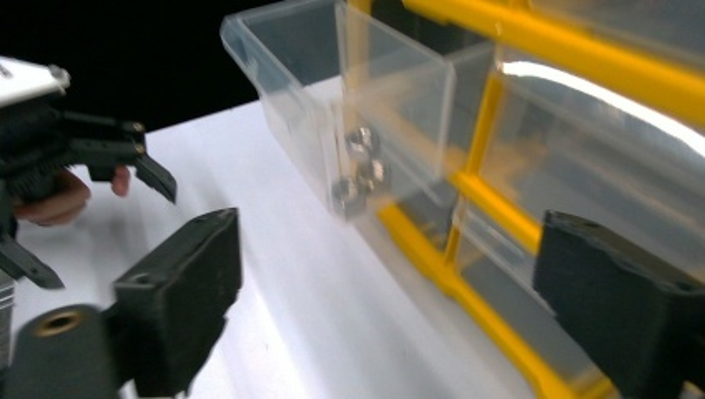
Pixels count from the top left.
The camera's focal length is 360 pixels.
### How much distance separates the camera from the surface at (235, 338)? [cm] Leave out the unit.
27.8

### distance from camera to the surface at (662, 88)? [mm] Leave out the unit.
116

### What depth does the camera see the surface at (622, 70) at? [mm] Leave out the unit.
124

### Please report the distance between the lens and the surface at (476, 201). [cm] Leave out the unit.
22.0

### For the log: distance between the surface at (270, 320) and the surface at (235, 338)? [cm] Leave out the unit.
2.9

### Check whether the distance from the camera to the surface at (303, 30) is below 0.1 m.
No.

